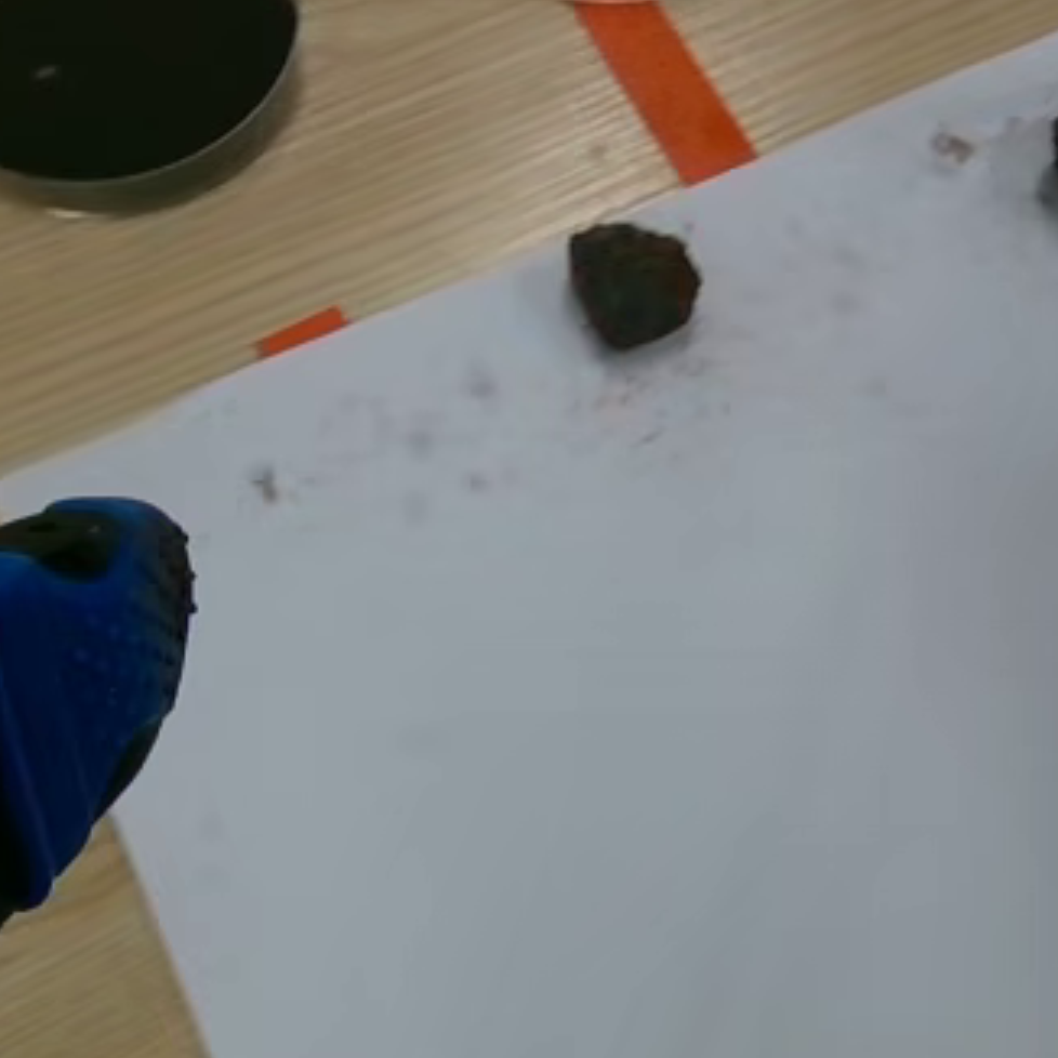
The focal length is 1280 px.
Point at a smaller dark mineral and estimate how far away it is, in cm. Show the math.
Pixel: (634, 280)
Opposite edges: (606, 225), (662, 335)
Span in the image = √((662 - 606)² + (335 - 225)²) = 123 px
Actual span ≈ 2.5 cm
Depth = focal length · actual span / span in the image = 1280 · 2.5 / 123 = 26.0 cm
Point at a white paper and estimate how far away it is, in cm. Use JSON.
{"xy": [709, 858], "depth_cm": 23.7}
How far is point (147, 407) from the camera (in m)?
0.26
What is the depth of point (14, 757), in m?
0.09
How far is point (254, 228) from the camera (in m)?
0.28
